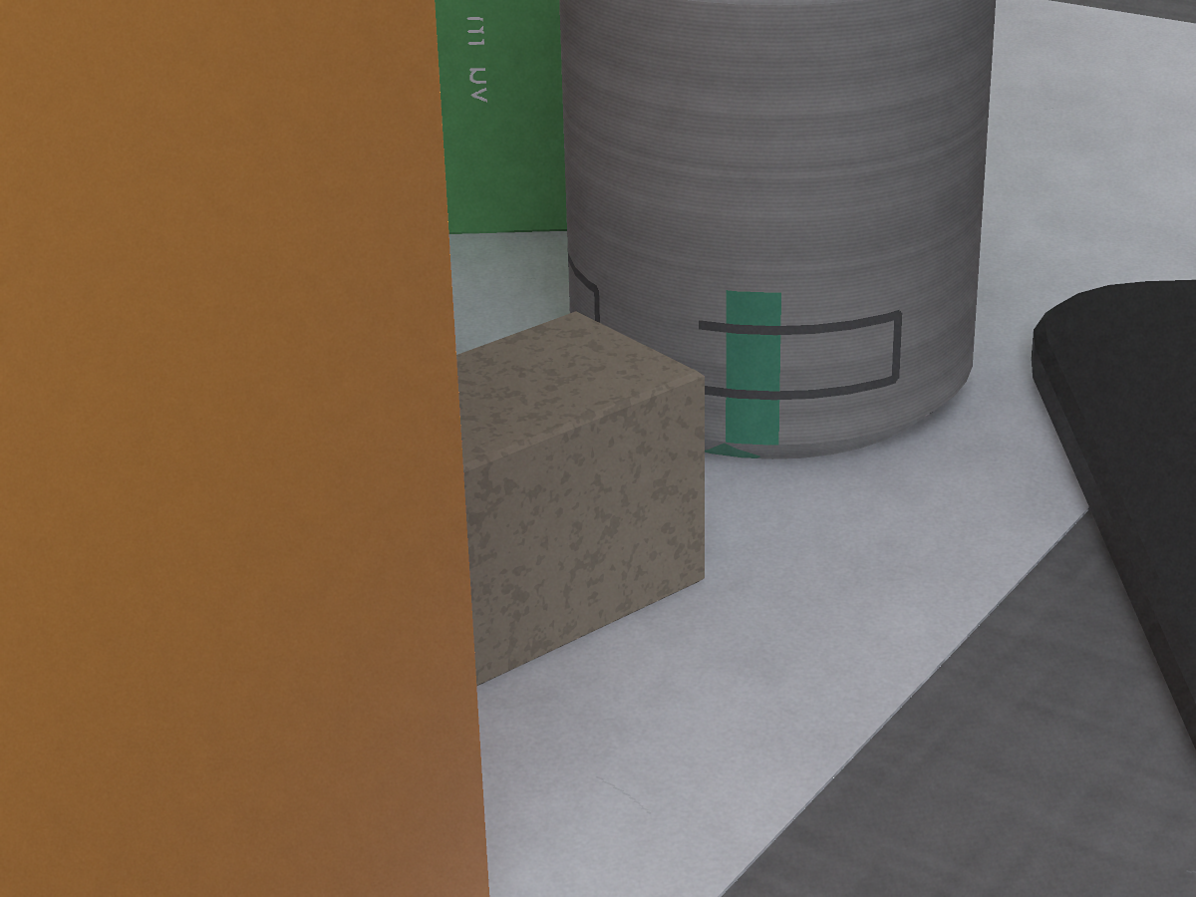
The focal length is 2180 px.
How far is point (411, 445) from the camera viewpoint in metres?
0.221

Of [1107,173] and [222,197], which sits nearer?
[222,197]

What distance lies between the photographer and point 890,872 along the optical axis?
28.1cm

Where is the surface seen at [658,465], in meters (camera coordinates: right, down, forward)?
(0.009, 0.003, 0.326)

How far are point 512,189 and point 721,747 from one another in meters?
0.190

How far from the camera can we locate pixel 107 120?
0.537 ft

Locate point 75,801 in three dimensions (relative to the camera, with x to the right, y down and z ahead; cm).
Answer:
(-4.2, 2.8, 17.5)

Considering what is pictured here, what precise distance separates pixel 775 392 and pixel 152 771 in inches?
7.68

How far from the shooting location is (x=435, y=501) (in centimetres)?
22.9

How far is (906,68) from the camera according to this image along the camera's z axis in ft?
1.125

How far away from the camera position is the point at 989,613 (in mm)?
334

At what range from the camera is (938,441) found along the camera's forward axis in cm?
38.2

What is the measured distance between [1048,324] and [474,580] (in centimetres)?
14.1

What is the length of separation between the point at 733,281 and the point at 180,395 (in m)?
0.187

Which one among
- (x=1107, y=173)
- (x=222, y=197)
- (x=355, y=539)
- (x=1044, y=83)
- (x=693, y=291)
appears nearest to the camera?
(x=222, y=197)

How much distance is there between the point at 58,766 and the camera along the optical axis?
17.2 centimetres

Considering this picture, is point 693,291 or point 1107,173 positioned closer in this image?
point 693,291

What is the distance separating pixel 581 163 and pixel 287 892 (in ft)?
0.600

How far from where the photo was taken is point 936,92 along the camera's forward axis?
1.145ft

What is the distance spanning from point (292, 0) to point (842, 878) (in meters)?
0.145

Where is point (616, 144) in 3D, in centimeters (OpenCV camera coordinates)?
(0.3, -5.0, 35.7)

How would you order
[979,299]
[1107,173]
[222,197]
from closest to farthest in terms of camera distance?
1. [222,197]
2. [979,299]
3. [1107,173]
